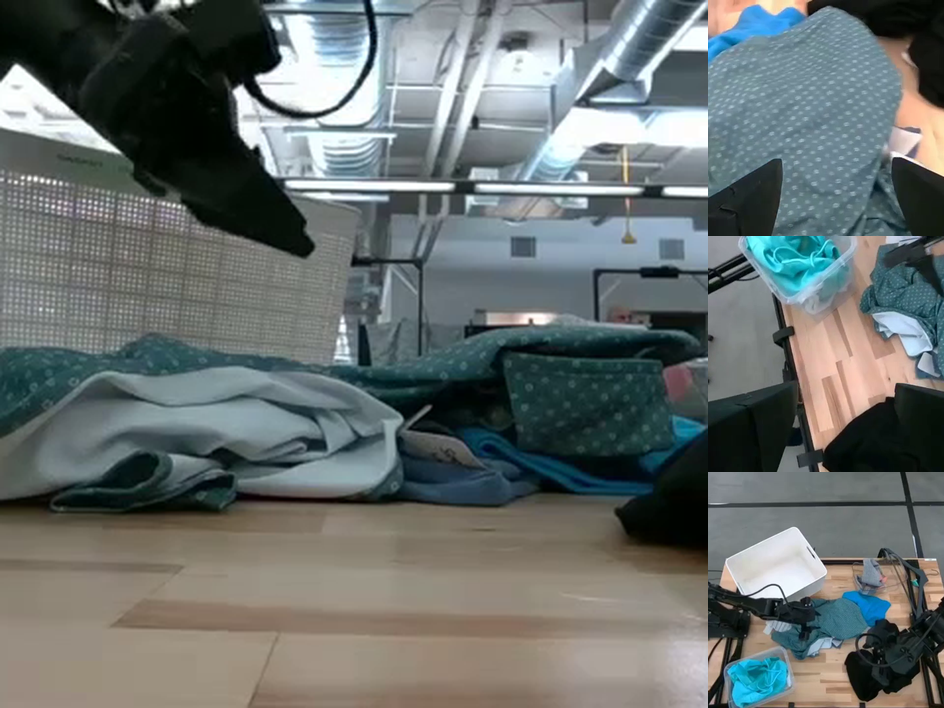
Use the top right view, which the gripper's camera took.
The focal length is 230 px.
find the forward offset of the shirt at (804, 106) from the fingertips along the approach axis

10.4 centimetres

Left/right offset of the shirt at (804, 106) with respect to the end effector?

2.4 centimetres left

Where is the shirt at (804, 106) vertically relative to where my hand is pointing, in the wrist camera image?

0.5 centimetres up

